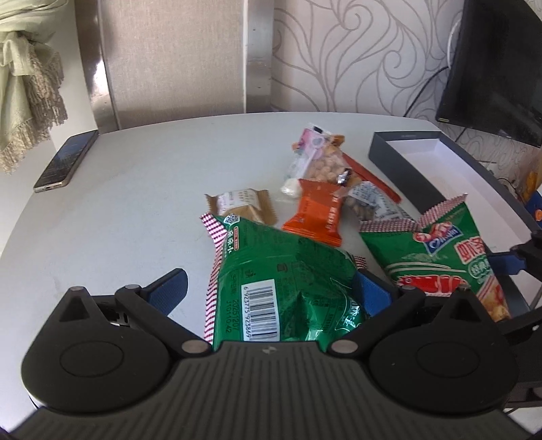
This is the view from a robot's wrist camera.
distance camera the orange packet at (x=318, y=213)
In centimetres, please. No need to be exact. Tell me briefly. Answer: It's about 23 centimetres away.
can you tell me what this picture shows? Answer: a white table with several shiny snack packets, a phone and a dark-edged box on it, with black gripper fingers in the foreground.
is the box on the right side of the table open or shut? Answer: open at the top
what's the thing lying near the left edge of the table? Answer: it's a dark smartphone lying flat on the table.
